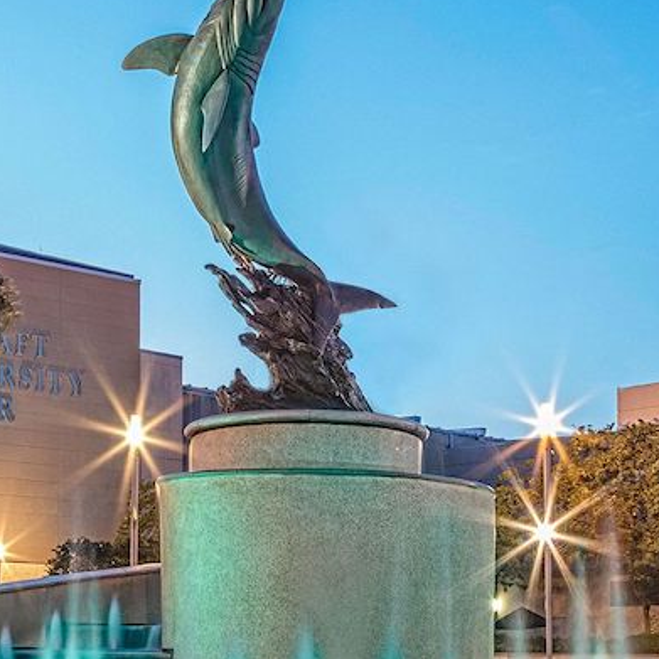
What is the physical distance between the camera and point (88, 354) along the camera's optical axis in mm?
63034

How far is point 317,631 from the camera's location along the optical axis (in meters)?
16.0

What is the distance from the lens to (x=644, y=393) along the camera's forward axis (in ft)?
189

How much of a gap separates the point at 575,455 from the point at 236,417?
34963mm

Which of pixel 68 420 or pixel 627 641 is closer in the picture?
pixel 627 641

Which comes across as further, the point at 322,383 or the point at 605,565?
the point at 605,565

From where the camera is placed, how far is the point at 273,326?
18.9m

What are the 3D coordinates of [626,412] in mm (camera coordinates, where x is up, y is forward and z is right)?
(-2982, 58266, 10711)

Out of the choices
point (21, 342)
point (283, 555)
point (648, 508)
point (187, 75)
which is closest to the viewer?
point (283, 555)

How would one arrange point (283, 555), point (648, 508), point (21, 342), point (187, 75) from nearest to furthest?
point (283, 555) → point (187, 75) → point (648, 508) → point (21, 342)

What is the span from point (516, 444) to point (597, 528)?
3173cm

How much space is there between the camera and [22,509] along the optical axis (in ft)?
195

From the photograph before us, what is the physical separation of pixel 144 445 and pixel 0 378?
316 inches

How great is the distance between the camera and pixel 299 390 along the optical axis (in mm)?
18610

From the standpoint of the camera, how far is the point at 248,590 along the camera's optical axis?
1611 cm

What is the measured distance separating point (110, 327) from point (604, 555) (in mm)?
23748

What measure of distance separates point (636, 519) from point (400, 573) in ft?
106

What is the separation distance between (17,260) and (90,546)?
37.7 ft

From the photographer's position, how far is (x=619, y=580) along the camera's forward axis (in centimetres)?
4939

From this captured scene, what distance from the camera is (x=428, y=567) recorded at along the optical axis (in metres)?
16.5

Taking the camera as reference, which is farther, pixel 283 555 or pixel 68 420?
pixel 68 420

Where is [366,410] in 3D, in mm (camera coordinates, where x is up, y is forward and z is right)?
(-961, 19122, 440)

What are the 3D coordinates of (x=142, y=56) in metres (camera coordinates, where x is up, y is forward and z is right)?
(3.35, 19.69, -2.30)
